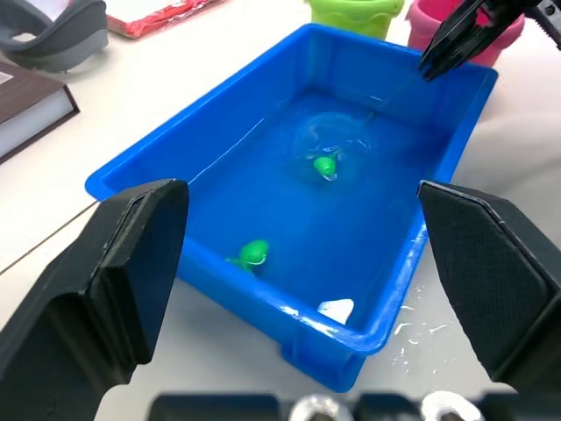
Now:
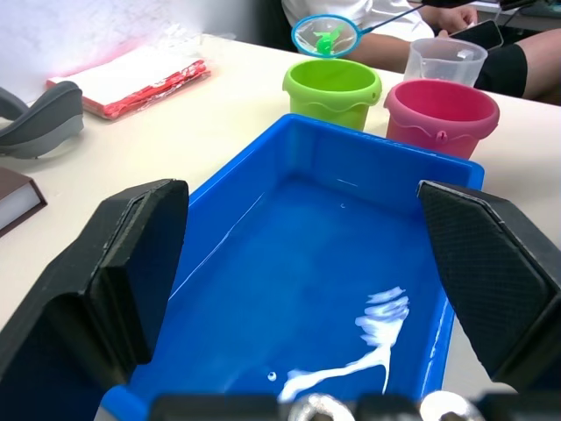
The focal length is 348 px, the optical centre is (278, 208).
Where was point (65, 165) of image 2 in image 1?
[92, 79]
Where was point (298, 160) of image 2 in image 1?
[316, 72]
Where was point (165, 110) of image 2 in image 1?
[185, 30]
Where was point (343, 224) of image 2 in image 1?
[356, 134]
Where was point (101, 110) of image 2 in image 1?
[124, 28]
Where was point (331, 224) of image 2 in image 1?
[345, 134]
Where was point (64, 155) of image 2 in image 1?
[91, 71]
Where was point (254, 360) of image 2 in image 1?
[268, 240]
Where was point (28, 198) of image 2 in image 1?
[62, 104]
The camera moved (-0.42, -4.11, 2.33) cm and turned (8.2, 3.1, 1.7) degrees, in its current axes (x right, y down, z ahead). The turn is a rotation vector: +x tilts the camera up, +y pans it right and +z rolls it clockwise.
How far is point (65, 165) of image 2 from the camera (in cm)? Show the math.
In image 1: (92, 79)
Lens distortion: small
Without the rotation = (92, 79) rotated by (-8.2, -3.1, -1.7) degrees = (72, 136)
Shift in y = 136 - 165 = -29 px
Pixels from centre = 136 - 208 = -72 px
Depth = (focal length * move down - pixels from centre * move ahead) / shift = (348 * (-4.11) - (-72) * 2.33) / (-29) = (-1430.28 - (-167.76)) / (-29) = -1262.52 / (-29) = 43.5 cm
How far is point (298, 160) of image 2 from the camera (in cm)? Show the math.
In image 1: (316, 72)
Lens distortion: small
Without the rotation = (316, 72) rotated by (-8.2, -3.1, -1.7) degrees = (293, 126)
Shift in y = 126 - 160 = -34 px
Pixels from centre = 126 - 208 = -82 px
Depth = (focal length * move down - pixels from centre * move ahead) / shift = (348 * (-4.11) - (-82) * 2.33) / (-34) = (-1430.28 - (-191.06)) / (-34) = -1239.22 / (-34) = 36.4 cm
